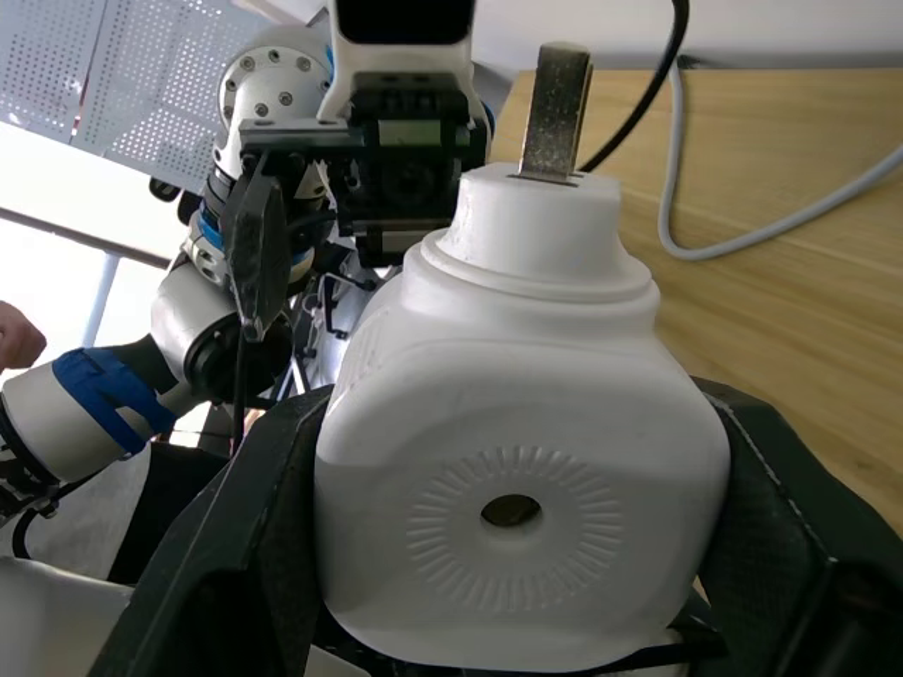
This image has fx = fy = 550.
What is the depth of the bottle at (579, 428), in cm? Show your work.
Physical size ≈ 5.3 cm
Edge pixels: (332, 397), (727, 447)
Size in the image = √((727 - 332)² + (447 - 397)²) = 398 px
Distance from the camera = focal length × physical size / size in the image = 550 × 5.3 / 398 = 7.3 cm
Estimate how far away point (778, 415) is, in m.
0.079
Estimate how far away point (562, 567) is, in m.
0.081
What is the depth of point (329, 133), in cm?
18.2
